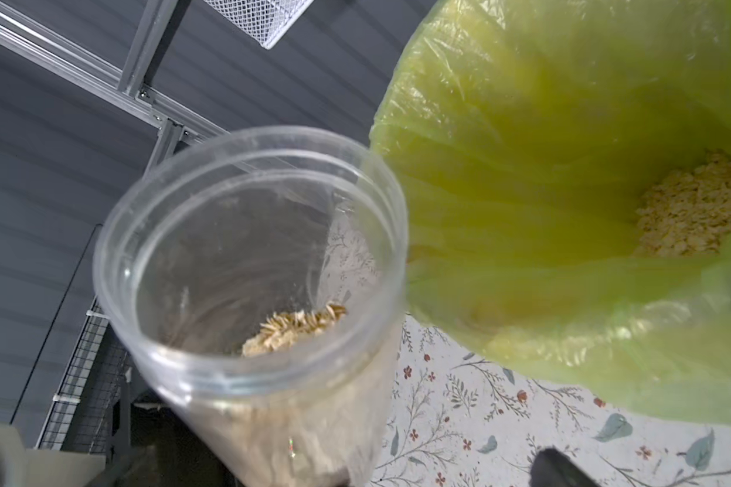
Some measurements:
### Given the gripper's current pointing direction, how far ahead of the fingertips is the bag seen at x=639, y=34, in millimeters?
222

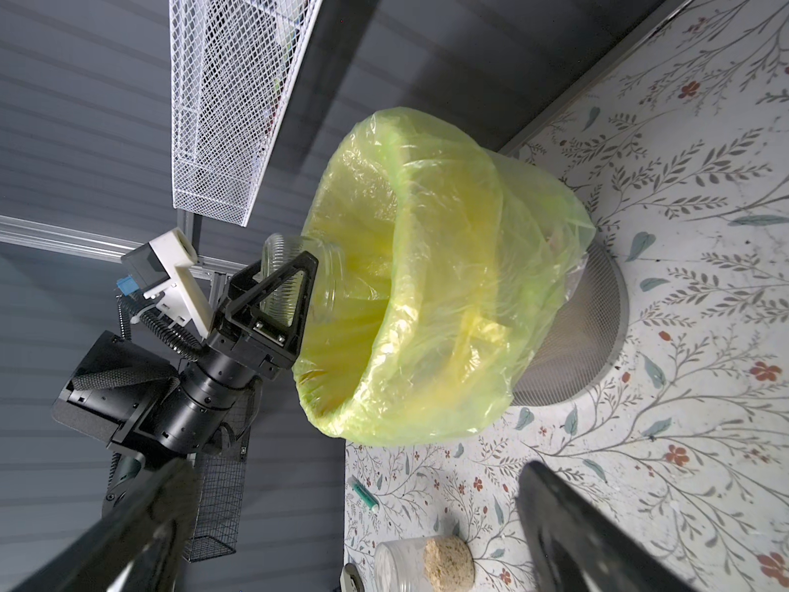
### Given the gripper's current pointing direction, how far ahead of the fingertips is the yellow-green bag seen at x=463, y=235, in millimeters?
130

